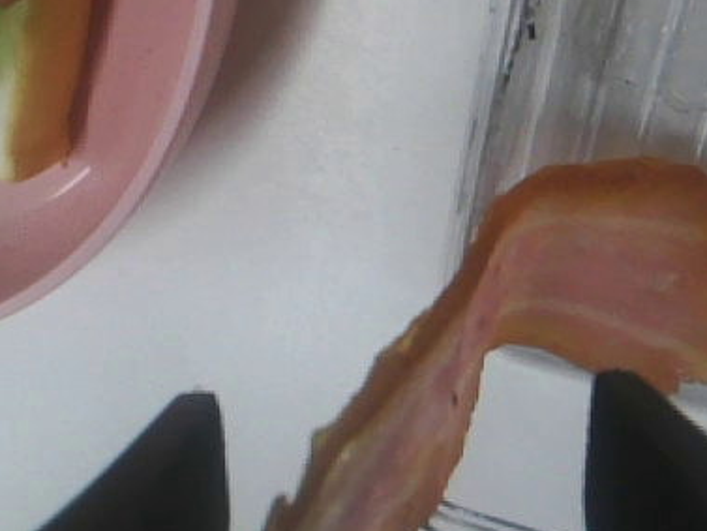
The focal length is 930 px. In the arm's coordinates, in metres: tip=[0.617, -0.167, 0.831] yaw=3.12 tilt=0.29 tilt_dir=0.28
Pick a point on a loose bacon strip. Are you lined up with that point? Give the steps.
Loose bacon strip: pixel (586, 286)
Where the gripper would land: (390, 450)
Offset right in the picture ~ 0.021 m
Offset up in the picture ~ -0.010 m (measured in the arm's xy plane; from this camera angle, the point appears above the landing spot)
Picture right, in the arm's axes = (cos(yaw), sin(yaw)) = (cos(3.12), sin(3.12)) = (-1.000, 0.022)
Picture up, in the arm's axes = (-sin(yaw), cos(yaw)) = (-0.022, -1.000)
Move = offset right * picture right + offset up * picture up = 0.021 * (-1.000, 0.022) + (-0.010) * (-0.022, -1.000) = (-0.021, 0.010) m
Target = tip + move = (0.617, -0.167) + (-0.021, 0.010) = (0.596, -0.157) m
Distance to move = sqrt((-0.021)**2 + 0.010**2) = 0.023 m
Lined up (within 0.02 m)? 0.023 >= 0.02, so no
